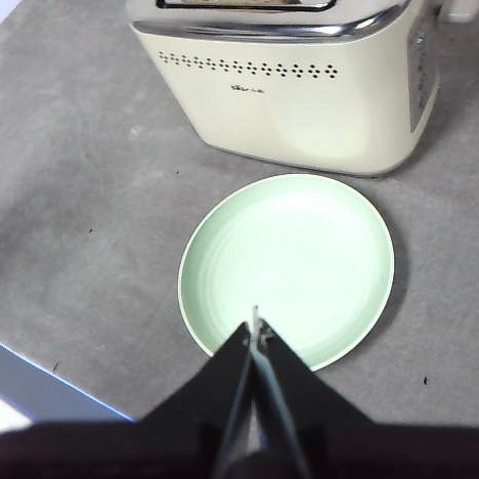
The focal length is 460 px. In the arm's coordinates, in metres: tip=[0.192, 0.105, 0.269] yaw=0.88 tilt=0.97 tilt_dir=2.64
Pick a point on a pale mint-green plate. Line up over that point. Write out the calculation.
Pale mint-green plate: pixel (295, 246)
Going straight down, the gripper lands at: (345, 461)
Error right in the picture ≈ -0.027 m
Error up in the picture ≈ 0.184 m
Picture right, in the arm's axes = (cos(yaw), sin(yaw)) = (cos(0.88), sin(0.88)) = (0.637, 0.771)
Picture up, in the arm's axes = (-sin(yaw), cos(yaw)) = (-0.771, 0.637)
Move = error right · picture right + error up · picture up = -0.027 · (0.637, 0.771) + 0.184 · (-0.771, 0.637) = (-0.159, 0.096) m
Goal = tip + move = (0.192, 0.105) + (-0.159, 0.096) = (0.033, 0.201) m
Distance to move = √((-0.159)² + 0.096²) = 0.186 m
Lined up before the move (within 0.02 m)? 0.186 ≥ 0.02, so no
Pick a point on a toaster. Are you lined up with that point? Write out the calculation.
Toaster: pixel (318, 84)
Going straight down, the gripper lands at: (345, 461)
Error right in the picture ≈ 0.019 m (measured in the arm's xy plane; from this camera angle, the point appears left of the landing spot)
Error up in the picture ≈ 0.239 m
Picture right, in the arm's axes = (cos(yaw), sin(yaw)) = (cos(0.88), sin(0.88)) = (0.637, 0.771)
Picture up, in the arm's axes = (-sin(yaw), cos(yaw)) = (-0.771, 0.637)
Move = error right · picture right + error up · picture up = 0.019 · (0.637, 0.771) + 0.239 · (-0.771, 0.637) = (-0.172, 0.167) m
Goal = tip + move = (0.192, 0.105) + (-0.172, 0.167) = (0.020, 0.272) m
Distance to move = √((-0.172)² + 0.167²) = 0.240 m
Lined up (within 0.02 m)? 0.240 ≥ 0.02, so no
